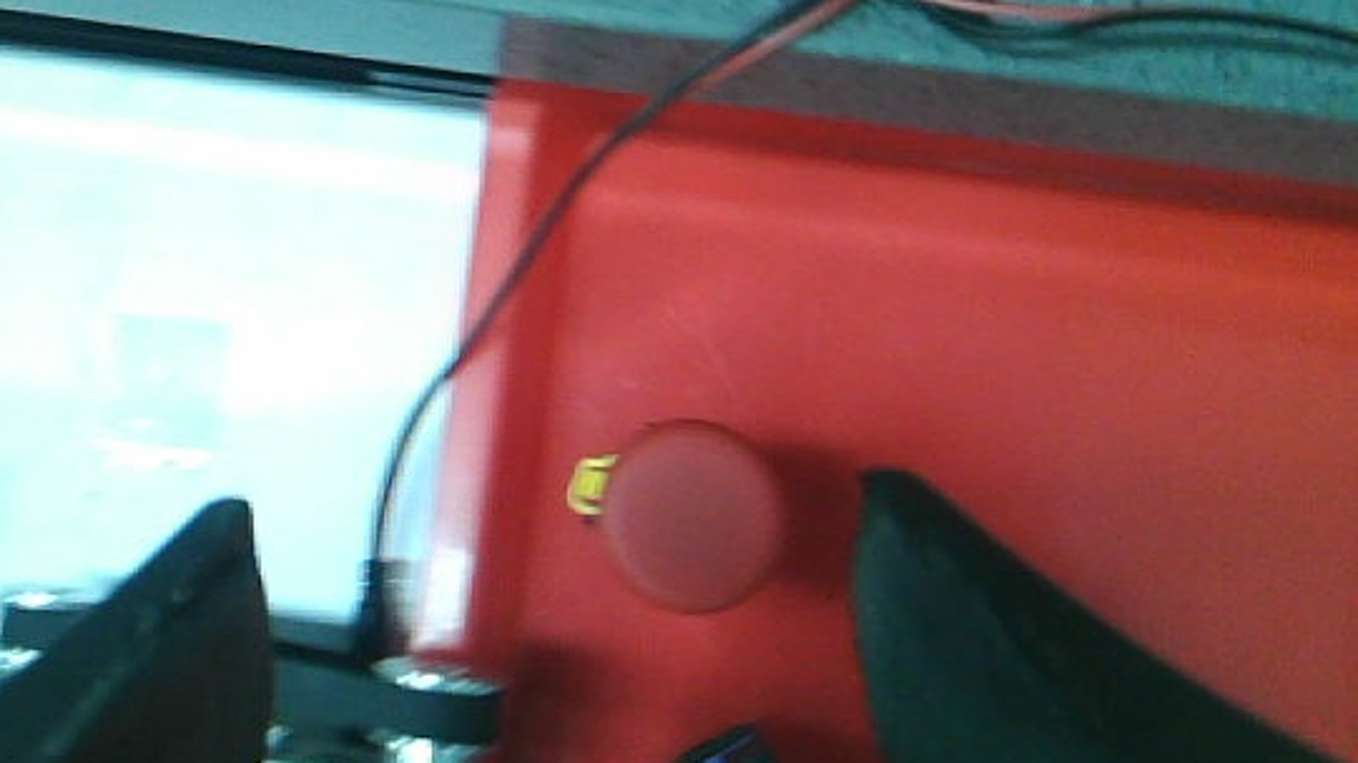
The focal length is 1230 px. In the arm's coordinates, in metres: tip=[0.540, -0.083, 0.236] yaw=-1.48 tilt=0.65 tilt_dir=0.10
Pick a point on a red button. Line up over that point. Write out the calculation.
Red button: at (694, 513)
Where the gripper would land: (583, 603)
Offset right in the image ~ 0.022 m
Offset up in the image ~ 0.016 m
Image right, in the arm's axes = (cos(yaw), sin(yaw)) = (cos(-1.48), sin(-1.48)) = (0.091, -0.996)
Image up, in the arm's axes = (-sin(yaw), cos(yaw)) = (0.996, 0.091)
Move = offset right * image right + offset up * image up = 0.022 * (0.091, -0.996) + 0.016 * (0.996, 0.091) = (0.018, -0.020) m
Target = tip + move = (0.540, -0.083) + (0.018, -0.020) = (0.558, -0.103) m
Distance to move = sqrt(0.018**2 + (-0.020)**2) = 0.027 m
Already lined up (within 0.02 m)? 0.027 >= 0.02, so no
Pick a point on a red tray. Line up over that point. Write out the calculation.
Red tray: at (960, 352)
Where the gripper would land: (583, 603)
Offset right in the image ~ 0.099 m
Offset up in the image ~ 0.061 m
Image right, in the arm's axes = (cos(yaw), sin(yaw)) = (cos(-1.48), sin(-1.48)) = (0.091, -0.996)
Image up, in the arm's axes = (-sin(yaw), cos(yaw)) = (0.996, 0.091)
Move = offset right * image right + offset up * image up = 0.099 * (0.091, -0.996) + 0.061 * (0.996, 0.091) = (0.070, -0.093) m
Target = tip + move = (0.540, -0.083) + (0.070, -0.093) = (0.610, -0.176) m
Distance to move = sqrt(0.070**2 + (-0.093)**2) = 0.116 m
Already lined up (within 0.02 m)? 0.116 >= 0.02, so no
